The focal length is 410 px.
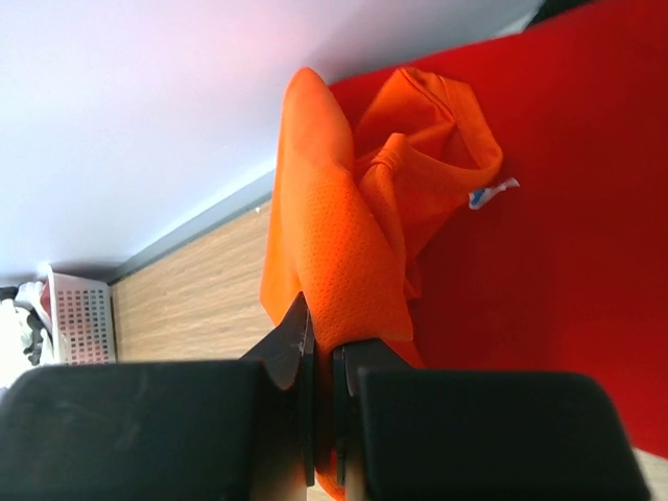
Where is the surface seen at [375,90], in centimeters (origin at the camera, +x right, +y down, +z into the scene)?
(2.6, -10.5, 26.8)

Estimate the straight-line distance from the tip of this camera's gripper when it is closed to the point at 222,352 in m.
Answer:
0.385

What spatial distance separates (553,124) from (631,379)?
0.439 feet

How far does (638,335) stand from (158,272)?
1.995 feet

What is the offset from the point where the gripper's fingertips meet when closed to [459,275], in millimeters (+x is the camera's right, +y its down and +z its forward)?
(78, -3, 98)

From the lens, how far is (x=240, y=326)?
46.5 cm

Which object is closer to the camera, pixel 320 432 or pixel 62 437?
pixel 62 437

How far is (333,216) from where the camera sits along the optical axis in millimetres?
120

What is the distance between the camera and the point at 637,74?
0.188 metres

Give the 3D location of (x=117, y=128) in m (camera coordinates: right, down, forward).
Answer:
(-0.157, -0.087, 0.292)

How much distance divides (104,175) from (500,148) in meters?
0.332

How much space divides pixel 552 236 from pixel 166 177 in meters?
0.340

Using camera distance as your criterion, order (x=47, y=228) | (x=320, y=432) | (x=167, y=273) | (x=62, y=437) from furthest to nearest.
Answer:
(x=167, y=273)
(x=47, y=228)
(x=320, y=432)
(x=62, y=437)

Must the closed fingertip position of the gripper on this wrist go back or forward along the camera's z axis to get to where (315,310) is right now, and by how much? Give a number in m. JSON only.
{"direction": "back", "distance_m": 0.047}

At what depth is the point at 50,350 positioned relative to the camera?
68.0 cm

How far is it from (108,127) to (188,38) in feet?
0.374

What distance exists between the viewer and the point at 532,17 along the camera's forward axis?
0.235 meters

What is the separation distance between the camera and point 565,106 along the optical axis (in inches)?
8.44

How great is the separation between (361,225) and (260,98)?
8.16 inches

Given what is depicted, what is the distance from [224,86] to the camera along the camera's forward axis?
0.867ft

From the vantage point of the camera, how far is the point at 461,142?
0.245 meters

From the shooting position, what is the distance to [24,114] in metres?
0.255

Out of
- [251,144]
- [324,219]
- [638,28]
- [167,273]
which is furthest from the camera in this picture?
[167,273]

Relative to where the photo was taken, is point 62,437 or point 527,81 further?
point 527,81

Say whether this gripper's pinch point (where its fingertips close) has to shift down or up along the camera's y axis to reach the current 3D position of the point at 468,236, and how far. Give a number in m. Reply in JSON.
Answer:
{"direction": "up", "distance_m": 0.026}

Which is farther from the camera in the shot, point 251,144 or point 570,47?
point 251,144

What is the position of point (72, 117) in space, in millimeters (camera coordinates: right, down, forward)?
(-174, -88, 268)
